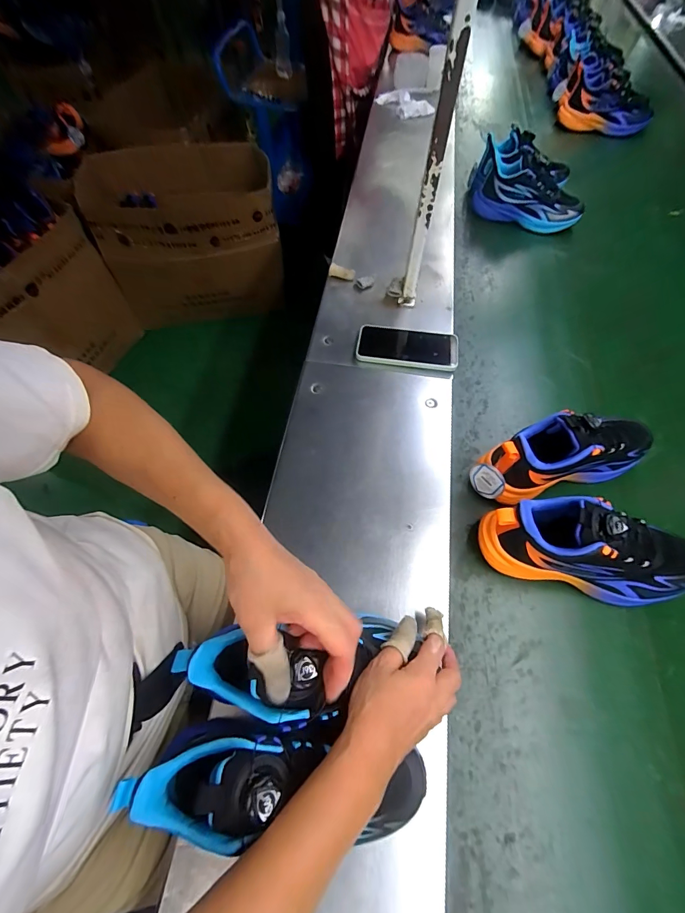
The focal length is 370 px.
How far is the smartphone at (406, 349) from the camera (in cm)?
61.4
